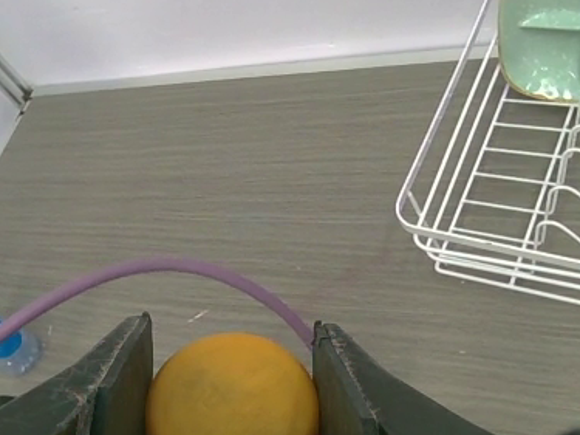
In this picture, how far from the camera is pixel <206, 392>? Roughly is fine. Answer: 0.13m
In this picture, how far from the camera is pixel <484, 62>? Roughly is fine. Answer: 0.66m
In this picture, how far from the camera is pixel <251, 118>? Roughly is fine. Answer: 0.74m
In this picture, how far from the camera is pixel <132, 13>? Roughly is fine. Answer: 0.79m
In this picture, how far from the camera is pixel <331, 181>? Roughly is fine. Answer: 0.64m
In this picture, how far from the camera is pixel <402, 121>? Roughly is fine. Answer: 0.65m
